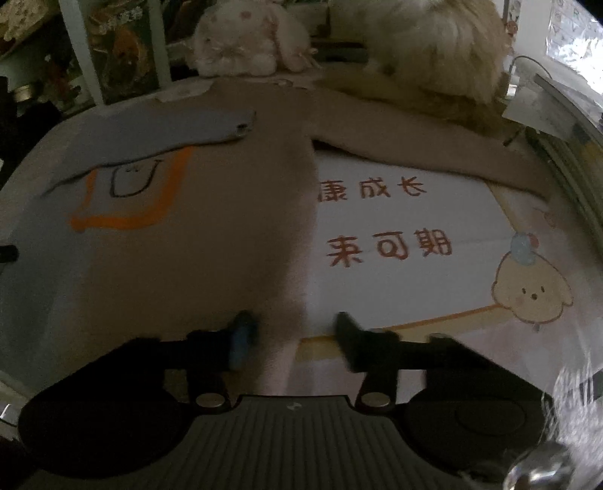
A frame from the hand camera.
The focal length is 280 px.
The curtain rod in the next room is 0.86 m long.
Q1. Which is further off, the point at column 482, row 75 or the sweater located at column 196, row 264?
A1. The point at column 482, row 75.

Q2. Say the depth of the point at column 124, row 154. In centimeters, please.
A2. 27.4 centimeters.

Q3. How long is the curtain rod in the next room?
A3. 0.86 m

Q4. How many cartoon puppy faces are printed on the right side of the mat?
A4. There is one cartoon puppy face.

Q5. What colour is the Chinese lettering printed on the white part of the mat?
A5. Reddish brown

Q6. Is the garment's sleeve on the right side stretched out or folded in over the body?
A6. Stretched out

